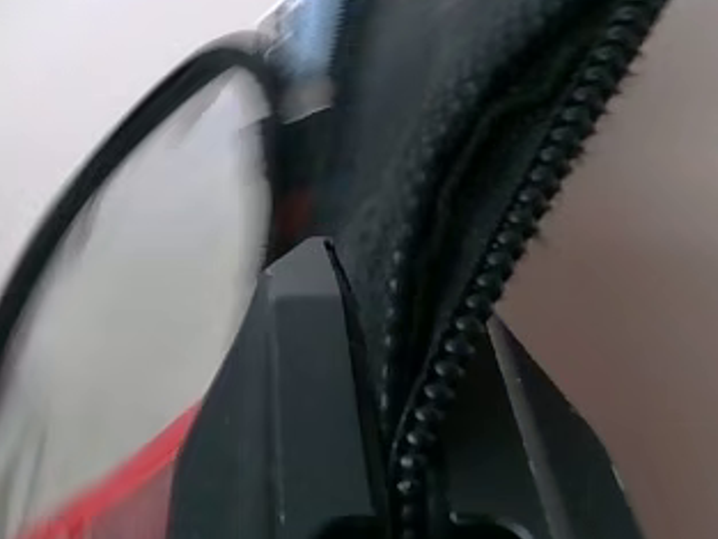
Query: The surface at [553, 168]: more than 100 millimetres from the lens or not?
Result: no
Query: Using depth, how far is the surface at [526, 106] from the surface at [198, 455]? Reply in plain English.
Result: Straight-line distance, the surface at [526, 106] to the surface at [198, 455]: 35 millimetres.
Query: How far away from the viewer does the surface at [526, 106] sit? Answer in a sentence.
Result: The distance between the lens and the surface at [526, 106] is 68 millimetres.
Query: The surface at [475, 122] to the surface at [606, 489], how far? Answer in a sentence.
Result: In the real scene, the surface at [475, 122] and the surface at [606, 489] are separated by 28 millimetres, point to point.
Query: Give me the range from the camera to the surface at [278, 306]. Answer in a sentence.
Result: The distance between the lens and the surface at [278, 306] is 74 millimetres.
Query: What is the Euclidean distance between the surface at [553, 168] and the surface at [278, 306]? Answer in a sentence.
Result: A straight line from the surface at [553, 168] to the surface at [278, 306] would be 24 millimetres long.
